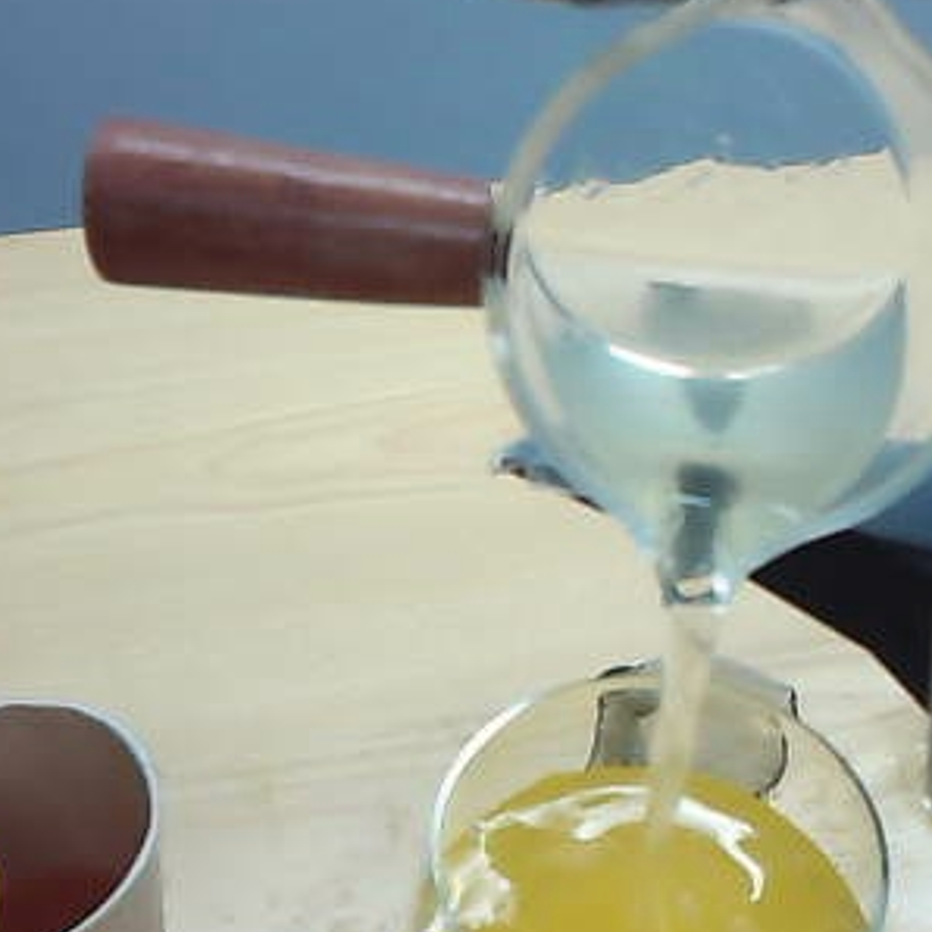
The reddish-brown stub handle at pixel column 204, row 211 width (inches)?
approx. 0.7 inches
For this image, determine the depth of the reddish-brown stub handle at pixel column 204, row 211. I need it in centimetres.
approx. 16.2 centimetres
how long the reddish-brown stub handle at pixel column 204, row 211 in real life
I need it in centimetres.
approx. 4.5 centimetres
